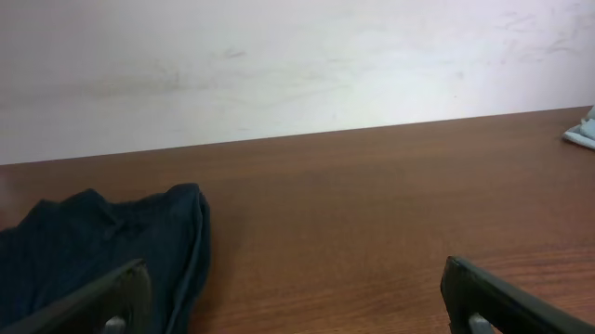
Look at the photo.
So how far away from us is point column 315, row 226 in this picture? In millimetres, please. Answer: Depth: 377mm.
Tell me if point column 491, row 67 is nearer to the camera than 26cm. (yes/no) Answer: no
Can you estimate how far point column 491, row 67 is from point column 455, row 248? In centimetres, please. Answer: Roughly 46.7cm.
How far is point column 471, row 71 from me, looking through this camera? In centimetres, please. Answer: The depth is 61.5cm.
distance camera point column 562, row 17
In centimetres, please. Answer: Its depth is about 58.5cm.
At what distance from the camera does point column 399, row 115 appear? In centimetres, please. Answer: 63.9cm from the camera.
